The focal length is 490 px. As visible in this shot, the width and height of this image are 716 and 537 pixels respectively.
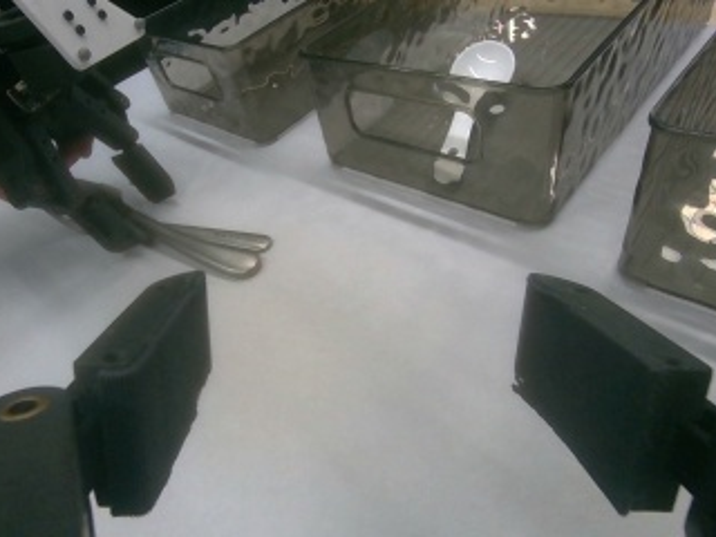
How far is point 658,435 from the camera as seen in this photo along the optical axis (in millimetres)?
71

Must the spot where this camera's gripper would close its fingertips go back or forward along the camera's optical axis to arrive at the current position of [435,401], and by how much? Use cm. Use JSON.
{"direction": "forward", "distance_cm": 8.5}

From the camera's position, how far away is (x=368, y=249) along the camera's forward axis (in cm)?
26.6

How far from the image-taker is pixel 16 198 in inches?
9.56

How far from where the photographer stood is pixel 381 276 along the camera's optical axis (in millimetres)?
251

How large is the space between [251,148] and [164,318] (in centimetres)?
30.9

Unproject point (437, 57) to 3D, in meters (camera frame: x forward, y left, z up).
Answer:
(0.386, -0.062, 0.166)

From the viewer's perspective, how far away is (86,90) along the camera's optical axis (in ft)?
0.923

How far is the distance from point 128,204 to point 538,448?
27.6 centimetres

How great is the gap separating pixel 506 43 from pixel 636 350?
388 millimetres

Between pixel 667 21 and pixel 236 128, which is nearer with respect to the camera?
pixel 667 21

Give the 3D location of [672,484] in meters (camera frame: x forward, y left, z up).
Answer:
(0.073, -0.045, -0.031)

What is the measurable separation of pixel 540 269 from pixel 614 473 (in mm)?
169

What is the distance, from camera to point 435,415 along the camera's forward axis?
0.638ft

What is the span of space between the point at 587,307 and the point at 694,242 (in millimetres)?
136

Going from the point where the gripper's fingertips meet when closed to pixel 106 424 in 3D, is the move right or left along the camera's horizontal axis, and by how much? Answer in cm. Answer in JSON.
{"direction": "left", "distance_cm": 3.4}

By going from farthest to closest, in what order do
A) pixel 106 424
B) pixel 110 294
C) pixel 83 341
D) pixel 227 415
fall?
1. pixel 110 294
2. pixel 83 341
3. pixel 227 415
4. pixel 106 424

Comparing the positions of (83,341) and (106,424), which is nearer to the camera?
(106,424)

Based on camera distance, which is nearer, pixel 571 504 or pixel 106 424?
pixel 106 424

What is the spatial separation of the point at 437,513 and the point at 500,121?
0.163m

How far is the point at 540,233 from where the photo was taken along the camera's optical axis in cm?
25.2

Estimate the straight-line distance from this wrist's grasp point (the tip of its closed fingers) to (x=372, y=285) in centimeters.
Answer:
13.5

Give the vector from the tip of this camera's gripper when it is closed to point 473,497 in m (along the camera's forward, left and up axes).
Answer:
(0.058, -0.040, -0.073)

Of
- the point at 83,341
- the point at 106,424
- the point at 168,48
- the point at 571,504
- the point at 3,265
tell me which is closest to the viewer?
the point at 106,424

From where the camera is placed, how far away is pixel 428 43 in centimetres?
37.2

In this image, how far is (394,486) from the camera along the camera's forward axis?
178 mm

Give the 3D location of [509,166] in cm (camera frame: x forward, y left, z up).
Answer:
(23.6, -7.1, 4.8)
